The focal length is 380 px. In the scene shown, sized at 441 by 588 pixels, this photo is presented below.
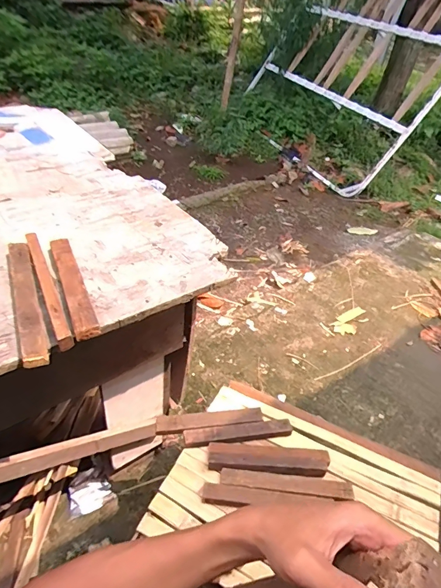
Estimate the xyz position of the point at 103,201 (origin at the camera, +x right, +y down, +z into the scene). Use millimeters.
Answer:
(-277, -219, 903)

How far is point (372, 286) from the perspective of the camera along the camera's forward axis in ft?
6.548

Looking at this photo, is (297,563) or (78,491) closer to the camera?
(297,563)

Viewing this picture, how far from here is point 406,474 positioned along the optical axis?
818 millimetres

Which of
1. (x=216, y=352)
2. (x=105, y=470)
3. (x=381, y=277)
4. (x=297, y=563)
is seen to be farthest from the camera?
(x=381, y=277)

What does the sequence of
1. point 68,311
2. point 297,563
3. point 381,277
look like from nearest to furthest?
1. point 297,563
2. point 68,311
3. point 381,277

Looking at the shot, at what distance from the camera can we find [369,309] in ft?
6.098

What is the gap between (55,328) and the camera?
53.0 centimetres

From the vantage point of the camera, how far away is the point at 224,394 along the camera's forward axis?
0.935m

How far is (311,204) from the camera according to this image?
2842mm

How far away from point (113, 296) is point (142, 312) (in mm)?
63

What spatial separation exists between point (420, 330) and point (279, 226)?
1127mm

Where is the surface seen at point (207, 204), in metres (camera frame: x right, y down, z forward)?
(-0.089, -0.628, 2.678)

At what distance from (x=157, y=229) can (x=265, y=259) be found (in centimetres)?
142.2

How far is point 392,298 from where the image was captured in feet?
6.300

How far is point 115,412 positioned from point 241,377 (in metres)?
0.667

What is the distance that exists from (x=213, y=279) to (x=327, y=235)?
6.324ft

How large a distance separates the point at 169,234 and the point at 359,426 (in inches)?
39.43

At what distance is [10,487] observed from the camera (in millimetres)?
1048

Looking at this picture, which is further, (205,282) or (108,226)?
(108,226)

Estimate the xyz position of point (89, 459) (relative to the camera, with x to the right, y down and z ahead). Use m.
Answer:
(-0.383, 0.486, 1.115)

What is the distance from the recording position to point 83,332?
1.787 feet

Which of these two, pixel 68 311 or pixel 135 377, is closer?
pixel 68 311
